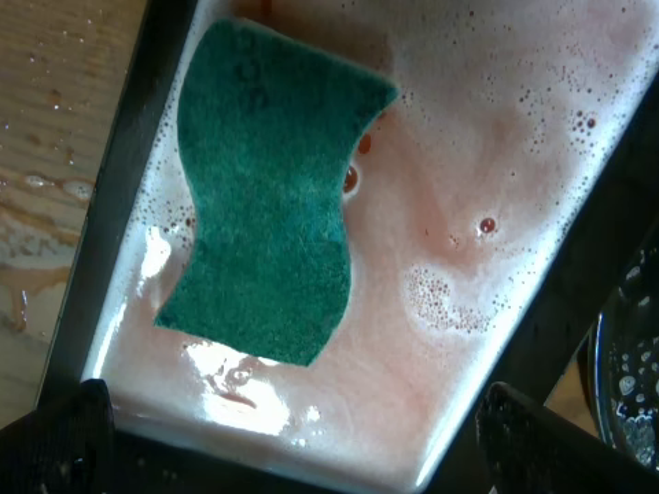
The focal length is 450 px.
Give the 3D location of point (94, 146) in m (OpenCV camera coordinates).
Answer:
(-0.094, -0.040, 0.170)

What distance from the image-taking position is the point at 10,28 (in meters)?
0.156

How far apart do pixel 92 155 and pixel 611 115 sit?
0.209m

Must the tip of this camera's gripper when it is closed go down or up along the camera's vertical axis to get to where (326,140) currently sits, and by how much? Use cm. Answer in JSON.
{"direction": "up", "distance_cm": 7.2}

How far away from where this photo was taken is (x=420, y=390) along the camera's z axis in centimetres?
21.2

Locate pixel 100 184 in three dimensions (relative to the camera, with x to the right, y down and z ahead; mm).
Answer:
(-89, -24, 167)

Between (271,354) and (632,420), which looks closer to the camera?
(271,354)

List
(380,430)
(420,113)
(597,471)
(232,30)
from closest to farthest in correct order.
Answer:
(597,471), (232,30), (420,113), (380,430)

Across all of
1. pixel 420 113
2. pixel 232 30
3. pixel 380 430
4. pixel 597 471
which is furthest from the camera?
pixel 380 430

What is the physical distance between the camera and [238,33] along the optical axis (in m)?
0.150

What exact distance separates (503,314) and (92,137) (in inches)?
7.49

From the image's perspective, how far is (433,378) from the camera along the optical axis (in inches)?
8.31

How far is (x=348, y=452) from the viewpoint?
8.57 inches

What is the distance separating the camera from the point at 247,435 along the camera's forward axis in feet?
0.686

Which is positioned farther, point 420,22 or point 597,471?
point 420,22

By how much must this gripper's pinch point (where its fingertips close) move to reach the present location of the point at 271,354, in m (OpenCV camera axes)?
(-0.017, 0.011, 0.090)

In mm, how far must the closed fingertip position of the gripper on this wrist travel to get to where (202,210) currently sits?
95

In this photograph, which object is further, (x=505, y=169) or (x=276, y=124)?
(x=505, y=169)

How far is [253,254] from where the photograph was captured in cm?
17.2

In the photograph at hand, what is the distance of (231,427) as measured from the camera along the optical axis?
0.207 meters

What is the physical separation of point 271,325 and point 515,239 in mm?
110

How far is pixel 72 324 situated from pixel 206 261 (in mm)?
65

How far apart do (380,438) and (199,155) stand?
156 mm

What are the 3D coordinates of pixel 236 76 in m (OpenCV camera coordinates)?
(-0.032, -0.059, 0.153)

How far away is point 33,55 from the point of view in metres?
0.159

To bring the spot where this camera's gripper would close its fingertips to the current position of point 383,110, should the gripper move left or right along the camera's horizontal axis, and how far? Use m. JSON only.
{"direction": "right", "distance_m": 0.029}
